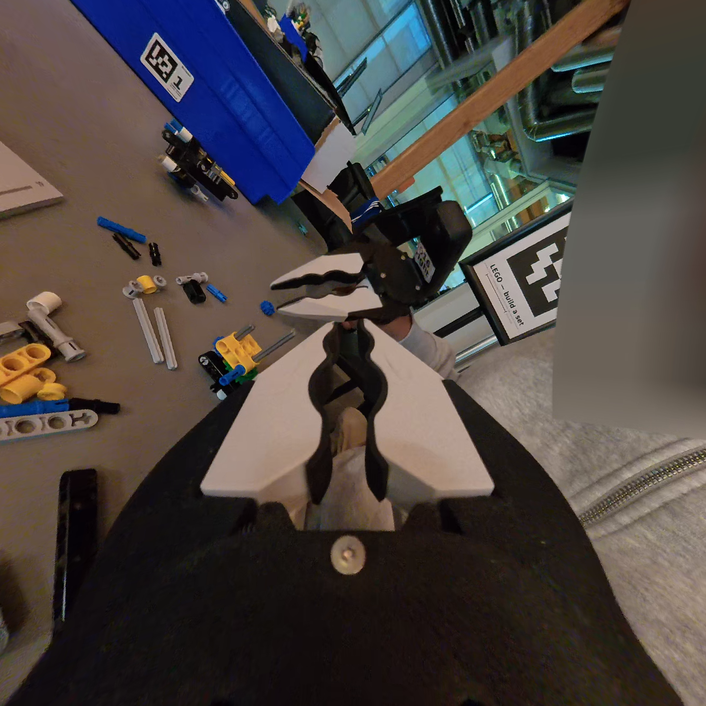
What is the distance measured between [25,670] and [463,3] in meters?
5.928

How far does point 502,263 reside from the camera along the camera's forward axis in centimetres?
67.1

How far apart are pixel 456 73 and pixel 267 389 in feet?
18.826

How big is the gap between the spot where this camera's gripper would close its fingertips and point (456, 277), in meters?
3.880

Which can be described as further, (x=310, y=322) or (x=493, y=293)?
(x=493, y=293)

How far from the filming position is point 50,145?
170 millimetres

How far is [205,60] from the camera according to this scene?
282 mm

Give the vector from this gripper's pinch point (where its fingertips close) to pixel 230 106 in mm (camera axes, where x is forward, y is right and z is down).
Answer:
(152, -126, -239)

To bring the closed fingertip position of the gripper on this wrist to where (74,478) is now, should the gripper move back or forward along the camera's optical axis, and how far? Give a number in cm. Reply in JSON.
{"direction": "back", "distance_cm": 5.0}

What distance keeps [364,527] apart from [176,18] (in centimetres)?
44.2

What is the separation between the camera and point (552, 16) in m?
2.796

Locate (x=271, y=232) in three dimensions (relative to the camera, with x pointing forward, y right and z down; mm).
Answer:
(379, -104, -154)

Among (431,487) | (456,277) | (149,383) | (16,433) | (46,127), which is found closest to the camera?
(431,487)

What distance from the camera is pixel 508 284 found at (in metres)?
0.680

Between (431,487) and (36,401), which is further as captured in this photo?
(36,401)

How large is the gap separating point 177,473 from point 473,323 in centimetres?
302.5

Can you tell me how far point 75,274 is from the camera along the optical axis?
0.145 meters

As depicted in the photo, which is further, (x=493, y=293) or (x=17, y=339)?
(x=493, y=293)

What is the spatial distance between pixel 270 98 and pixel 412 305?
0.252 meters

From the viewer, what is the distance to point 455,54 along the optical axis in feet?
14.886

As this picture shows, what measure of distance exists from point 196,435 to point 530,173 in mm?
4855

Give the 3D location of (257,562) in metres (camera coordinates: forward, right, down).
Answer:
(0.049, -0.016, 0.035)

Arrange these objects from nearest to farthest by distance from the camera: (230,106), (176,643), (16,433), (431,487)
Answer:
1. (176,643)
2. (431,487)
3. (16,433)
4. (230,106)

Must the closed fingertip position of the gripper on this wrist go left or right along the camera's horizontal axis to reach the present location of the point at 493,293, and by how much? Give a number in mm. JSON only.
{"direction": "right", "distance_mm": 328}

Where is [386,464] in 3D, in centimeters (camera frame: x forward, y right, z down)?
(7.0, 0.8, 2.6)

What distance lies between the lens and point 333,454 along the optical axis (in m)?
0.322

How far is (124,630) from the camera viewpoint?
42mm
